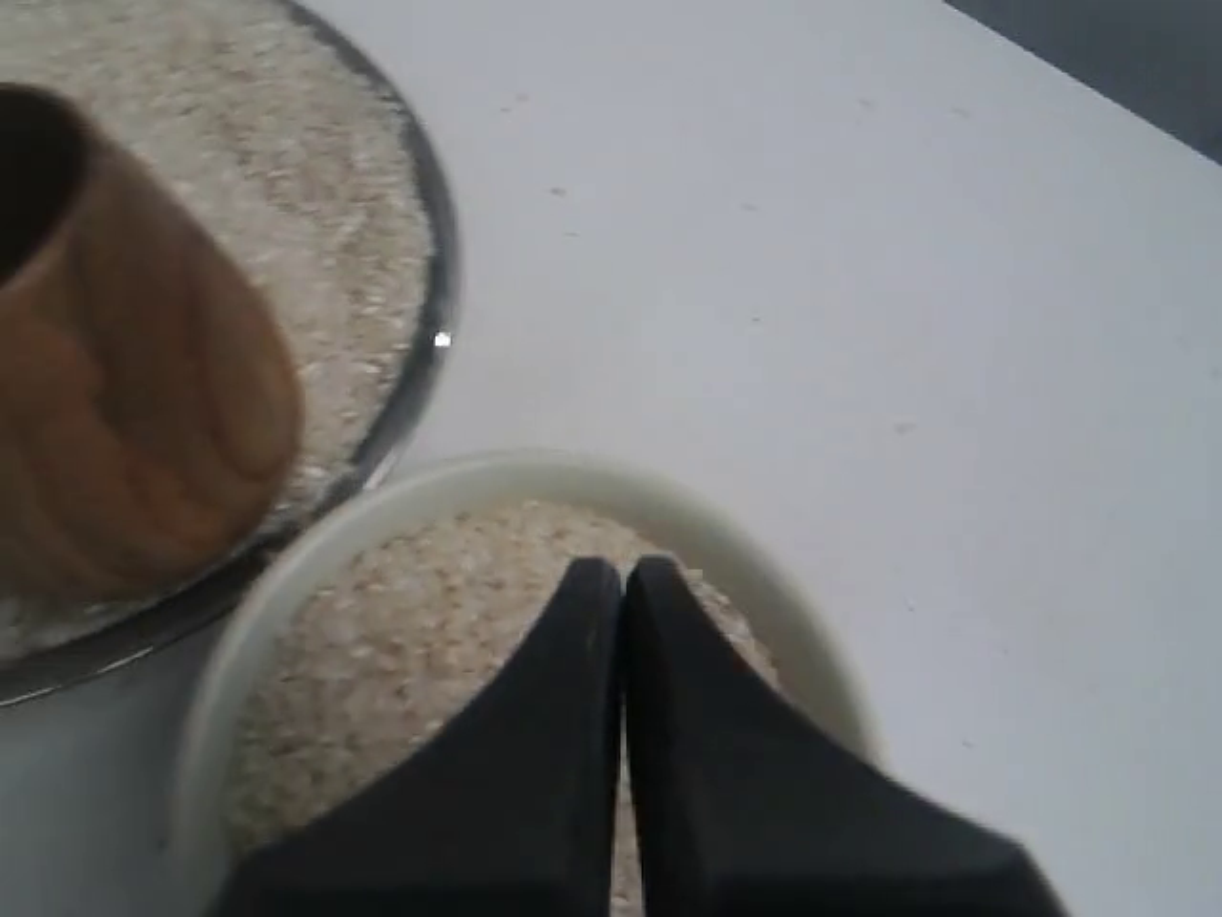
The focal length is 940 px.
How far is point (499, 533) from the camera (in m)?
0.198
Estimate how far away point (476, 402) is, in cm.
26.5
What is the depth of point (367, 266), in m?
0.241
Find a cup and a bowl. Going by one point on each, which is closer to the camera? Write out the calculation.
Cup: pixel (134, 383), depth ~ 14.5 cm
Bowl: pixel (251, 612), depth ~ 17.4 cm
Compare the depths: 14.5 < 17.4
Closer to the camera: cup
